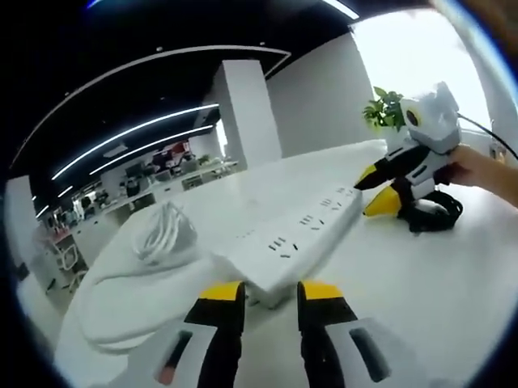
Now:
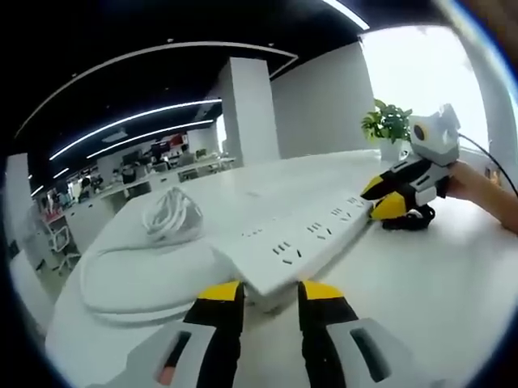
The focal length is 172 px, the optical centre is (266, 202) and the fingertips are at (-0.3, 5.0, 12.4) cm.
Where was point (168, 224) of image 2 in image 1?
[159, 246]
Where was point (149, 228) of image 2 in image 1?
[139, 252]
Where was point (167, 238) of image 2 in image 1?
[159, 261]
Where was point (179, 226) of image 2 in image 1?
[171, 247]
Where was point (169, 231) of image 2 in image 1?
[161, 253]
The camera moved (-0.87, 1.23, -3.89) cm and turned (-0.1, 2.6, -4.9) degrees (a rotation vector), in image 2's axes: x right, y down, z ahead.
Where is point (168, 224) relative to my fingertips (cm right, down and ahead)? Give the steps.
Match in image 1: (159, 246)
Lens distortion: too large to triangulate
Depth ~ 22.0 cm
Right of the camera ~ -14.3 cm
Down from the camera ~ 3.1 cm
Offset = (right, down, depth) - fingertips = (-14.3, 3.1, 22.0) - (-0.3, 5.0, 12.4) = (-14.0, -1.9, 9.6) cm
Would the fingertips close on that exact spot? no
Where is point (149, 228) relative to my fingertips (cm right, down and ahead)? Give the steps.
Match in image 1: (139, 252)
Lens distortion: too large to triangulate
Depth ~ 21.3 cm
Right of the camera ~ -17.7 cm
Down from the camera ~ 3.9 cm
Offset = (right, down, depth) - fingertips = (-17.7, 3.9, 21.3) - (-0.3, 5.0, 12.4) = (-17.4, -1.1, 8.9) cm
Would the fingertips close on that exact spot? no
